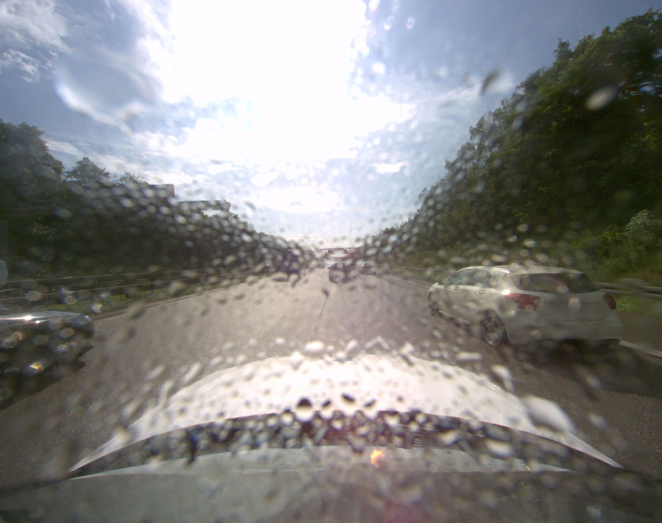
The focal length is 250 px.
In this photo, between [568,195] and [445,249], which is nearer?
[568,195]

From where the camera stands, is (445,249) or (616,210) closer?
(616,210)

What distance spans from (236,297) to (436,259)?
26.9m

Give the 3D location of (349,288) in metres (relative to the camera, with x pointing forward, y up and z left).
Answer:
(13.74, -1.58, -0.78)

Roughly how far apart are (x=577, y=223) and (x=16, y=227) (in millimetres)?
49129

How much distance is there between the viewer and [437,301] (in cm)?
664

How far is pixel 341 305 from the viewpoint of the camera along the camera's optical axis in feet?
28.4

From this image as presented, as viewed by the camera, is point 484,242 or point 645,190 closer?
point 645,190

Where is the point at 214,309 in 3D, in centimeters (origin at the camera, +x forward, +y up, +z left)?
(824, -164, 403)

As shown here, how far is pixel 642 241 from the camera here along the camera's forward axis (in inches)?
419

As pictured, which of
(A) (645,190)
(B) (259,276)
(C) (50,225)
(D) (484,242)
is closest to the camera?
(A) (645,190)

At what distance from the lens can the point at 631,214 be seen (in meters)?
12.6

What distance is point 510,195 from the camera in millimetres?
21584

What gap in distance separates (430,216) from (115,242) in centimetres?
5118

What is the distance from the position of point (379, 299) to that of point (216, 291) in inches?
350

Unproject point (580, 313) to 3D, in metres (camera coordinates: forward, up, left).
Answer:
(3.21, -0.69, -3.18)

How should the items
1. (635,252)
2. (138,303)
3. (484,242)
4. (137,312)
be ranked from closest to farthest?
(137,312), (138,303), (635,252), (484,242)

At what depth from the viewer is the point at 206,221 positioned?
220 ft

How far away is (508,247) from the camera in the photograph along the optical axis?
19.9 metres

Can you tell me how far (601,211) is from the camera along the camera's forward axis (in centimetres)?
1530

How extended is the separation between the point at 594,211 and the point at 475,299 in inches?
627

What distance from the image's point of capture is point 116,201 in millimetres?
21694

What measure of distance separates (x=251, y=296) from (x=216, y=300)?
1.42m
